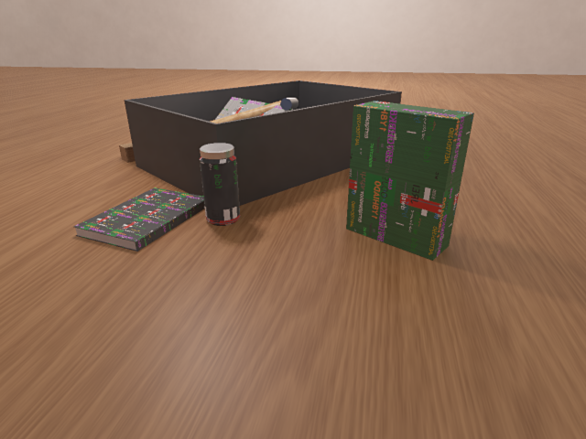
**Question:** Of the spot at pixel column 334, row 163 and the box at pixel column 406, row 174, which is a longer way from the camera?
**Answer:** spot at pixel column 334, row 163

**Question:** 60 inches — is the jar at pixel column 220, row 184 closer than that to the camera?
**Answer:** yes

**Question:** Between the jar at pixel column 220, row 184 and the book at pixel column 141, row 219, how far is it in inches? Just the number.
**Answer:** 6.3

